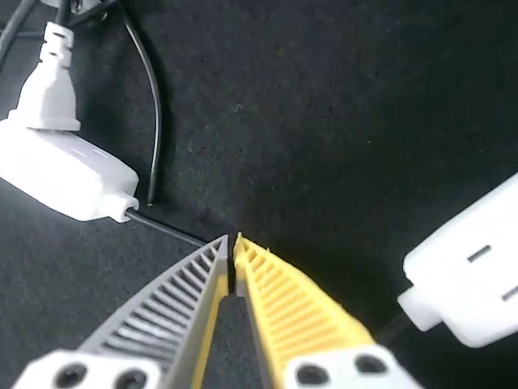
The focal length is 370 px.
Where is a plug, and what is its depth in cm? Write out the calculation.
Location: (45, 107)
Endpoints: (44, 43), (44, 129)
Size in pixels = 129 - 43 = 86 px
True size ~ 3.2 cm
Distance = focal length * true size / size in pixels = 370 * 3.2 / 86 = 13.8 cm
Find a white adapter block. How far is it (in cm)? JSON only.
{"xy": [60, 169], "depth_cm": 13.1}
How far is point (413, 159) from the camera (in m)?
0.119
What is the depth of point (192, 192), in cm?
14.3
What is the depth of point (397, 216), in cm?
12.0
